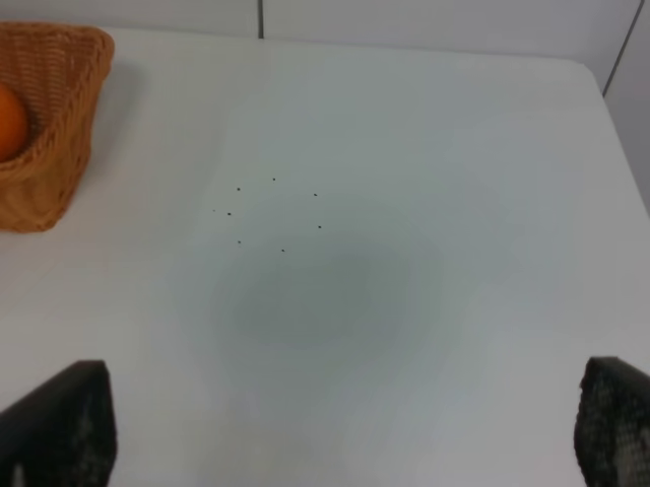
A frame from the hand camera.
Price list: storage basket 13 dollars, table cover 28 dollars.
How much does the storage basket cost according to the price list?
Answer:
The storage basket costs 13 dollars.
Please estimate how far the point at column 154, row 128 lies from the orange @ column 8, row 122. A rough figure will do.
Answer:
About 122 millimetres, straight-line.
what is distance of the point at column 445, row 296 to the camera
A rough figure will do.
Answer:
The camera is 471 millimetres from the point at column 445, row 296.
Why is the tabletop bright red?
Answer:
It isn't red; it's white.
Please tell me whether the orange @ column 8, row 122 or the point at column 356, row 63 is farther from the camera.
Answer:
The point at column 356, row 63.
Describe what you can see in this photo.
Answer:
A mostly bare white table fills the view, with a few small dark specks or dots on its surface. A brown woven basket holding something round and orange is partly in view at the upper left. Dark gripper fingers show at the lower left and lower right corners.
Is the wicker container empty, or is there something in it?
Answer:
It has something round and orange in it.
